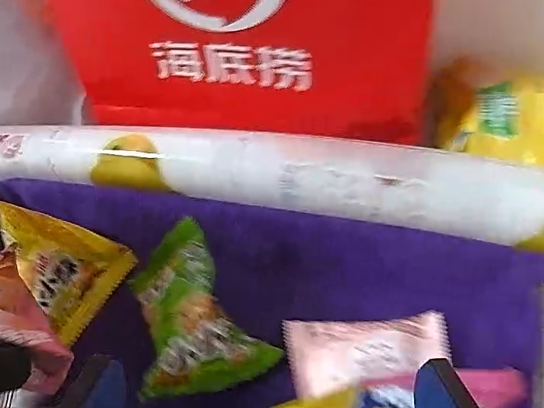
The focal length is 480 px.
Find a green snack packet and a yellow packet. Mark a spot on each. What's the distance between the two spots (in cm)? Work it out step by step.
Green snack packet: pixel (202, 346), depth ≈ 20.8 cm
Yellow packet: pixel (72, 269), depth ≈ 25.7 cm
Difference across the image ≈ 8.8 cm
Depth difference = 25.7 - 20.8 = 4.9 cm
Total distance = sqrt(difference across the image^2 + depth difference^2) = sqrt(8.8^2 + 4.9^2) = 10.1 cm
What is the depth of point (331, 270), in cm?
25.6
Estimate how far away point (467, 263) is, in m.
0.234
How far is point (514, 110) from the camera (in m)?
0.274
